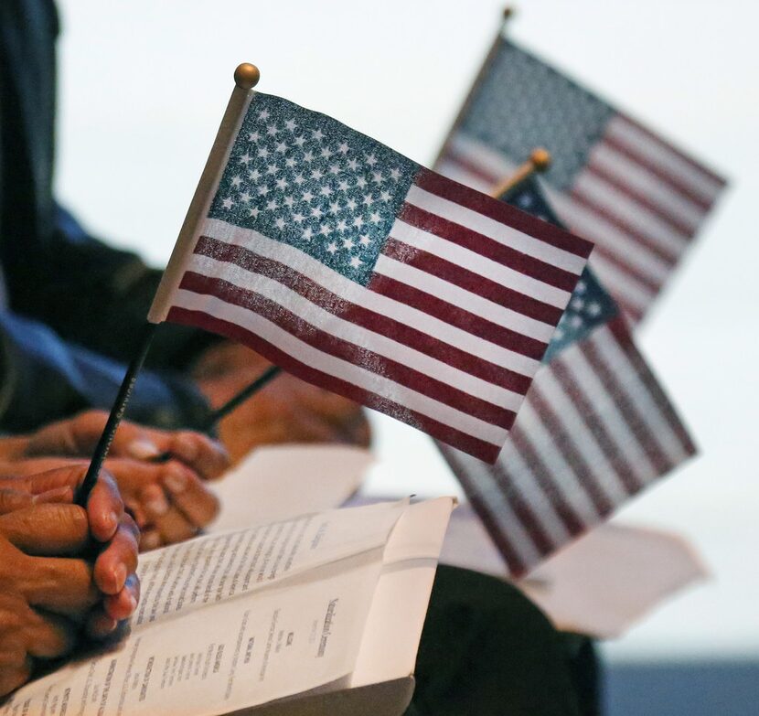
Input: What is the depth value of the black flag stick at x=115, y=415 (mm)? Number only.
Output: 629
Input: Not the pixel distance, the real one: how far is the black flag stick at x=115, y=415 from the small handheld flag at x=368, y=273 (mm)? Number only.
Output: 129
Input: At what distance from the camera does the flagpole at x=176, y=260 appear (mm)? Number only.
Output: 651
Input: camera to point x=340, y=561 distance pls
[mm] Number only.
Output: 651
